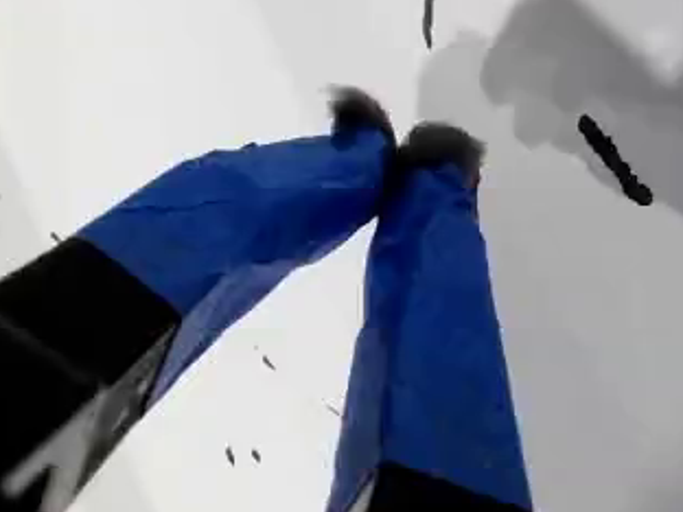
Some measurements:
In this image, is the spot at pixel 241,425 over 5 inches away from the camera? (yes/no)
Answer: yes
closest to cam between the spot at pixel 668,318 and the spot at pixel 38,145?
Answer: spot at pixel 668,318
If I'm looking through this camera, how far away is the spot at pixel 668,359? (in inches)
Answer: 6.4
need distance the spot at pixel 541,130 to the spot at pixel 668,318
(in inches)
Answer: 1.4
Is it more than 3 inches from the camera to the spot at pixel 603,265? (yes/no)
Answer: yes
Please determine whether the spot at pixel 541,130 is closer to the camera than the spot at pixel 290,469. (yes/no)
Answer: yes
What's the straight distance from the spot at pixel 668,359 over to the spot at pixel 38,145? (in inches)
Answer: 6.6
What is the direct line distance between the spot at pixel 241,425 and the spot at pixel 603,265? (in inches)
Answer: 4.2
